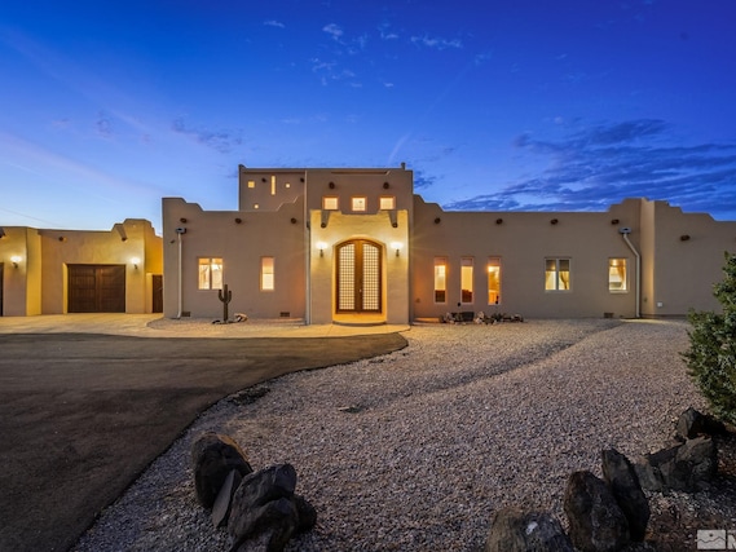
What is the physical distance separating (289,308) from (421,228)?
6.12 metres

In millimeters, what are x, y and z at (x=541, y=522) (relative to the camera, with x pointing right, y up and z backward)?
(1049, -1499, -2465)

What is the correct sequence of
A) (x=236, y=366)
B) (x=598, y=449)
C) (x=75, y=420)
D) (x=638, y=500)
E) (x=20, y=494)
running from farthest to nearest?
1. (x=236, y=366)
2. (x=75, y=420)
3. (x=598, y=449)
4. (x=20, y=494)
5. (x=638, y=500)

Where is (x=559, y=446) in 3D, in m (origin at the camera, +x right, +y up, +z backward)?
(1.97, -1.76, -4.20)

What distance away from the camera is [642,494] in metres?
2.81

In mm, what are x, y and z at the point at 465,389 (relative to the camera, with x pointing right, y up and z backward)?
(1471, -1733, -6168)

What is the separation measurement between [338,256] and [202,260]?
5.64 metres

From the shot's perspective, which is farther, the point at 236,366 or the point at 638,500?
the point at 236,366

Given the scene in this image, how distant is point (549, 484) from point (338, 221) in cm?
1163

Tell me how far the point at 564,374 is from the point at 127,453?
20.8 feet

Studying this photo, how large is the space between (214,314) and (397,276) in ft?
24.9

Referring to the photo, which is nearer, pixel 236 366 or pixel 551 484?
pixel 551 484

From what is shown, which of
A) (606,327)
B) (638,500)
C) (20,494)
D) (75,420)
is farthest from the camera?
(606,327)

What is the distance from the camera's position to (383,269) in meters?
15.1

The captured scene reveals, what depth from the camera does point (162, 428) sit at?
16.1 feet

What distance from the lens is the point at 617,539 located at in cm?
263

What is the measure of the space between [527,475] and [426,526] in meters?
1.25

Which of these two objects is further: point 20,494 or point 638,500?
point 20,494

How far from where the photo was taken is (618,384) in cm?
615

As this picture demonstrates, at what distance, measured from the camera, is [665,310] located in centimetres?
1566

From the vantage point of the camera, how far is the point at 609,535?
2637mm

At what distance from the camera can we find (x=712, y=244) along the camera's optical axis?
1566 cm

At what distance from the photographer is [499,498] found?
3308mm
